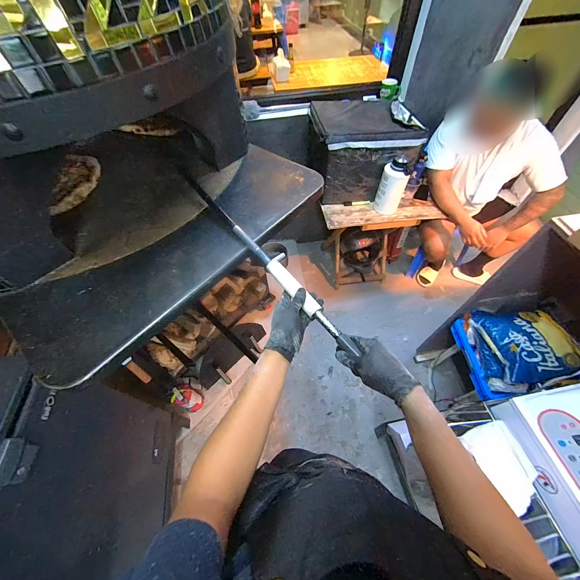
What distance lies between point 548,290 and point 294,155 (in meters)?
1.440

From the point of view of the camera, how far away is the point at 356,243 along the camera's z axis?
173.6 centimetres

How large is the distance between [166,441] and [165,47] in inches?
53.20

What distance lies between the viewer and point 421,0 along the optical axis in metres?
1.201

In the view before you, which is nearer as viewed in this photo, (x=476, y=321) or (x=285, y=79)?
(x=476, y=321)

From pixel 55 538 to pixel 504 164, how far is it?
2.151 meters

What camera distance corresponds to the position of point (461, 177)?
4.619ft

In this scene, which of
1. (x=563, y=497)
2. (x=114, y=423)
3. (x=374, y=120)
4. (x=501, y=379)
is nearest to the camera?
(x=563, y=497)

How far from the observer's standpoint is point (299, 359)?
5.418ft

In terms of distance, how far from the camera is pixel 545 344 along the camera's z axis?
3.190 ft

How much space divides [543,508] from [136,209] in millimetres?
1368

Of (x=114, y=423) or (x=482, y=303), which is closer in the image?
(x=114, y=423)

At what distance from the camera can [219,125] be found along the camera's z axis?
29.65 inches

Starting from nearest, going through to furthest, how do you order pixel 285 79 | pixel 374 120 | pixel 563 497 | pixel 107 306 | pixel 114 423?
pixel 107 306 < pixel 563 497 < pixel 114 423 < pixel 374 120 < pixel 285 79

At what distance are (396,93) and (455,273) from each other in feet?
4.254

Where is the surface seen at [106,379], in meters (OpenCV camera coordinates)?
(-0.615, 0.300, 0.878)

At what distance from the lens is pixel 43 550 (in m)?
0.593

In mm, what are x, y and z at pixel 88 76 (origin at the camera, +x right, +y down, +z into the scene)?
(-254, -269, 329)

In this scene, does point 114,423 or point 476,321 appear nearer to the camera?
point 114,423

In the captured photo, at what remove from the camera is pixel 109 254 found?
0.646m

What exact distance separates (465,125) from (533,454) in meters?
1.495

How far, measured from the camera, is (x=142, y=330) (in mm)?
517

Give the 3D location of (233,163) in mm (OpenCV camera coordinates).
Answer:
(-185, -410, 849)
